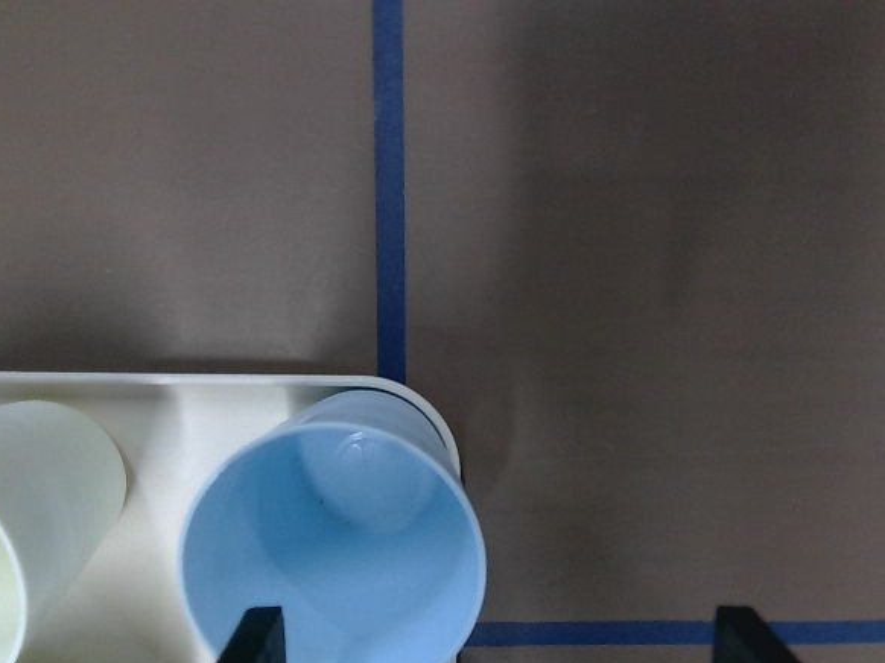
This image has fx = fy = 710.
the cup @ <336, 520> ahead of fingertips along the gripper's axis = 9.6cm
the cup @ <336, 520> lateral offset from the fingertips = left by 5.5cm
